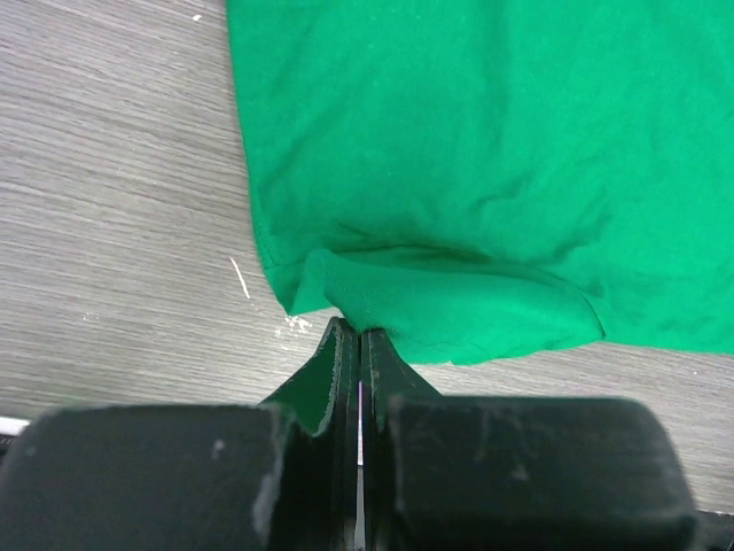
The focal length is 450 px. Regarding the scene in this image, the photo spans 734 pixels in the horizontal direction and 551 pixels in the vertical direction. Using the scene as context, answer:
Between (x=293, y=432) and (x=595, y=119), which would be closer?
(x=293, y=432)

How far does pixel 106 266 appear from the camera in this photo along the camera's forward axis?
224 millimetres

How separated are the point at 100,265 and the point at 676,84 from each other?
0.33 meters

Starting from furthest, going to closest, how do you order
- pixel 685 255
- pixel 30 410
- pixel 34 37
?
pixel 685 255 → pixel 30 410 → pixel 34 37

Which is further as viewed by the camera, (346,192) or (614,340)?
(614,340)

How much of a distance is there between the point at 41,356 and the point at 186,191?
113 millimetres

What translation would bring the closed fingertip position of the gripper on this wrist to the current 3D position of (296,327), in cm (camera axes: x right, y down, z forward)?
(-3.6, 0.9, 10.1)

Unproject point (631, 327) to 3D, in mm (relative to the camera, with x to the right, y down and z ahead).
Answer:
(172, 32, 291)

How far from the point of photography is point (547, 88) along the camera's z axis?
0.798 feet

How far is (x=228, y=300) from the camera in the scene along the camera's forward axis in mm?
240

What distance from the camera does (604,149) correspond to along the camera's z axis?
0.849 feet

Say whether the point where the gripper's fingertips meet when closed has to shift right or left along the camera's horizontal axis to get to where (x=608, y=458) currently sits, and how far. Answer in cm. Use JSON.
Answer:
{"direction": "right", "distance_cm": 2.0}

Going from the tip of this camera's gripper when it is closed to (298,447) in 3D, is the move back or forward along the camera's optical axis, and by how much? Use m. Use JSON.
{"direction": "back", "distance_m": 0.109}

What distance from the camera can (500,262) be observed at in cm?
26.3

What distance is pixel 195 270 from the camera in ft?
0.76

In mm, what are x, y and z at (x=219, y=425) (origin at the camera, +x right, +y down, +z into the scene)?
(-11, 11, 33)

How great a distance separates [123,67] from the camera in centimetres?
20.4

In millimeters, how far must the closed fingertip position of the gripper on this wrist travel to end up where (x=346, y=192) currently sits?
108

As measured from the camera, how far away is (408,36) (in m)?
0.22

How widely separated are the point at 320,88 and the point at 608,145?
0.17m

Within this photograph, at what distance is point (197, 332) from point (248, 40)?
0.485 feet

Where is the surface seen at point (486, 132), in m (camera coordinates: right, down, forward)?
(0.064, -0.079, 0.243)

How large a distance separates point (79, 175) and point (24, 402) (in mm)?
123

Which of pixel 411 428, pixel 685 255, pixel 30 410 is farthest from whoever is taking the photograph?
pixel 685 255

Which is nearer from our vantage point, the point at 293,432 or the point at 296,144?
the point at 293,432

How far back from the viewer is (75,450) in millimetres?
31

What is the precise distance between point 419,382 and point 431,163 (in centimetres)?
17.2
